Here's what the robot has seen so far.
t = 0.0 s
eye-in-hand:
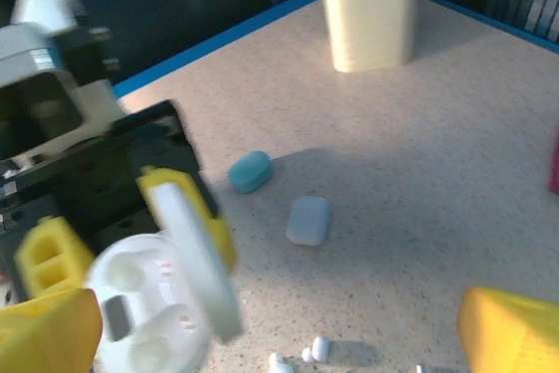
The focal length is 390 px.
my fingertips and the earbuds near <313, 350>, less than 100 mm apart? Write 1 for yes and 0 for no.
0
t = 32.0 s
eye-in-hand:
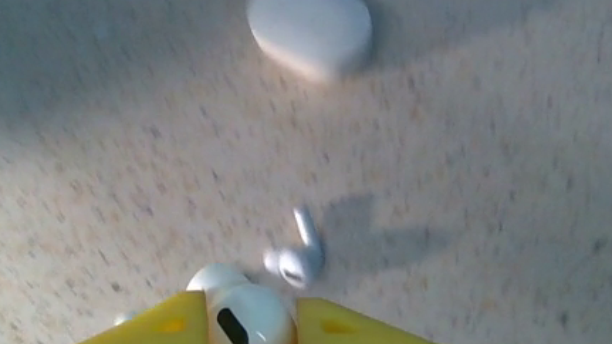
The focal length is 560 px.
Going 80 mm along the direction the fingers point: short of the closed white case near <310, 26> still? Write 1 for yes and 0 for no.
1
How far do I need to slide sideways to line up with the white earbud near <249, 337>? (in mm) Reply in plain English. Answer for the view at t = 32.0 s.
The side offset from the fingertips to the white earbud near <249, 337> works out to 1 mm left.
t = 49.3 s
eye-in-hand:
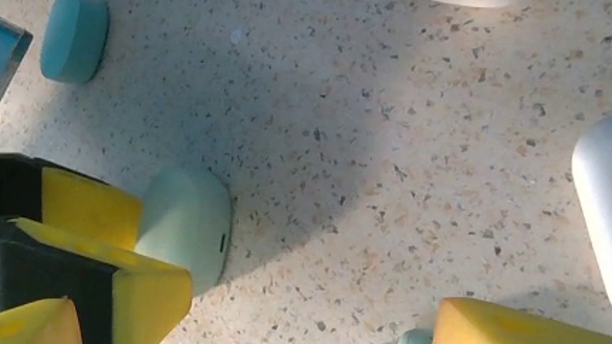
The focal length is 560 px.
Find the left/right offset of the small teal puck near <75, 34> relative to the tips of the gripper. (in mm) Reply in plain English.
Measured left/right from the fingertips, the small teal puck near <75, 34> sits 106 mm left.
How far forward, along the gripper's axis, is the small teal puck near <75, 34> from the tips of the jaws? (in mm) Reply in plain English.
The approach-axis offset between the TCP and the small teal puck near <75, 34> is 254 mm.
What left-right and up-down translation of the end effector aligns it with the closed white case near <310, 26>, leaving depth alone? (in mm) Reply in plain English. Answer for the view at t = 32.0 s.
Aligning the claw with the closed white case near <310, 26> in the end effector's frame takes 26 mm right and 1 mm up.
